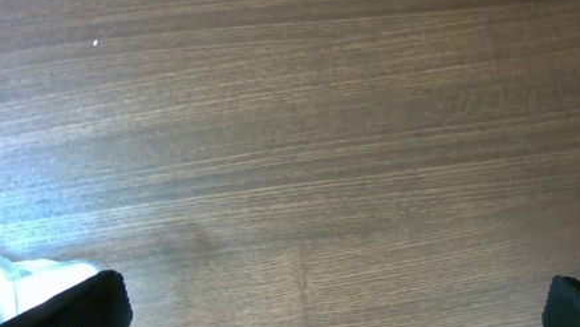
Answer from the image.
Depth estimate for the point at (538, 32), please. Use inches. Roughly 12.1 in from the viewpoint.
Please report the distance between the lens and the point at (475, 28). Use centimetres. I'd say 31.4 cm.
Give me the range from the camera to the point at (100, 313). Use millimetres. Close to 90 mm.
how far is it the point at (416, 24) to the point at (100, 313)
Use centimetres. Straight line: 29.8 cm.
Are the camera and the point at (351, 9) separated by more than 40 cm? No.
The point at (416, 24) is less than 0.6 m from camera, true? Yes.
